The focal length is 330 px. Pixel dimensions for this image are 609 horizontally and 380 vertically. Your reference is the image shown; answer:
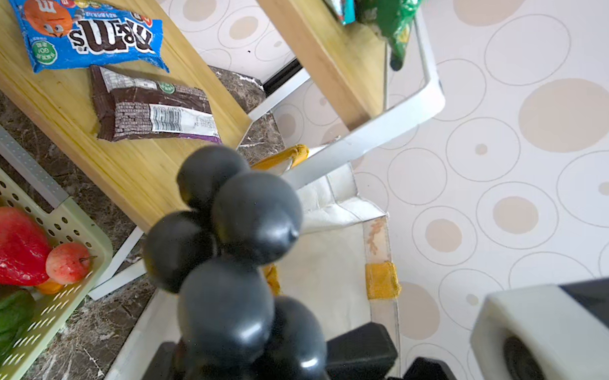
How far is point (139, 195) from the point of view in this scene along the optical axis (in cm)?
23.2

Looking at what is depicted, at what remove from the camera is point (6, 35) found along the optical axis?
18.4 cm

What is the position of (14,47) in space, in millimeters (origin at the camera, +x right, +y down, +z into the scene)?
(-197, -91, 186)

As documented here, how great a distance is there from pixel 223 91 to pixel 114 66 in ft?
0.449

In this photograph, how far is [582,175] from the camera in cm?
60.3

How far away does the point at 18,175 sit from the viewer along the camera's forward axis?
25.6cm

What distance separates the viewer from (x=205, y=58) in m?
0.636

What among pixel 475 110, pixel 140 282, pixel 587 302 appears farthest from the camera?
pixel 475 110

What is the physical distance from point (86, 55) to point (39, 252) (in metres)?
0.165

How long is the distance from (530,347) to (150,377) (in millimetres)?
103

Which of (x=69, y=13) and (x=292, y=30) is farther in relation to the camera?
(x=69, y=13)

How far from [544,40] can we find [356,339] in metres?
0.622

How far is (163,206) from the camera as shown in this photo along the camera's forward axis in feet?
0.811

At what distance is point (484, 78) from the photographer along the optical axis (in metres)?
0.649

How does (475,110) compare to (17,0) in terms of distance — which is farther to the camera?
(475,110)

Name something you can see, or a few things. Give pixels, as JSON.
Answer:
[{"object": "grapes", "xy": [228, 286]}]

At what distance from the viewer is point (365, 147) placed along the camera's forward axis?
6.34 inches

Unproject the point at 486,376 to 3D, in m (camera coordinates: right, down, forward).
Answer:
(0.060, 0.060, 0.135)
